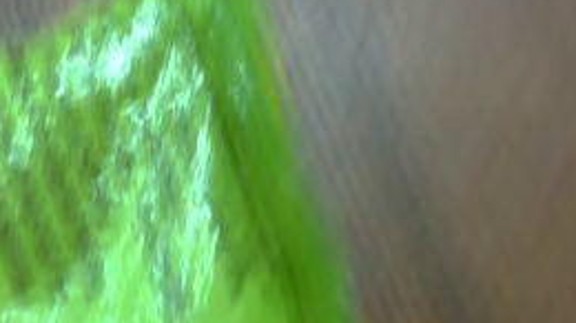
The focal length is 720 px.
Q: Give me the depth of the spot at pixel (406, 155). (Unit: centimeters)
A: Looks like 13 cm.
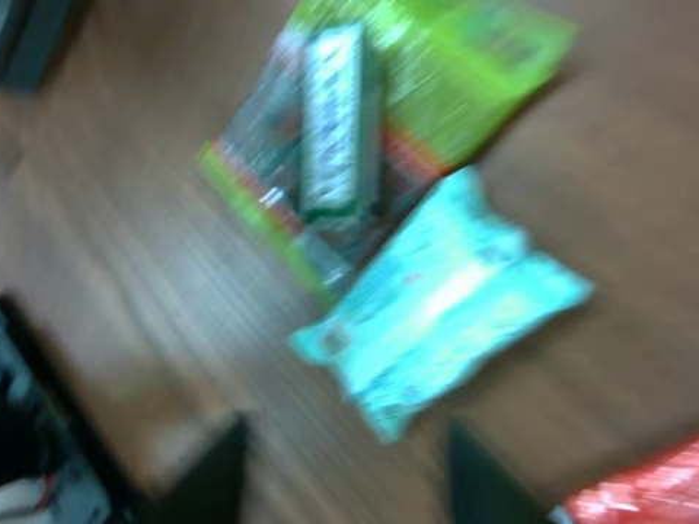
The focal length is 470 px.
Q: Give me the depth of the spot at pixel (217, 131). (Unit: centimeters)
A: Looks like 32 cm.
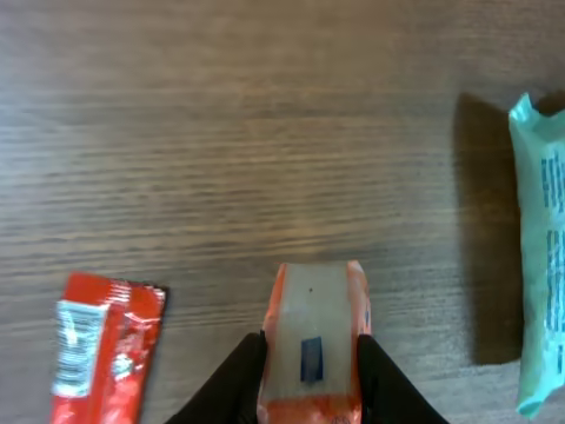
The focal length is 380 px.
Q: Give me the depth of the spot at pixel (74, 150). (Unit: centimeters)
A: Looks like 14 cm.
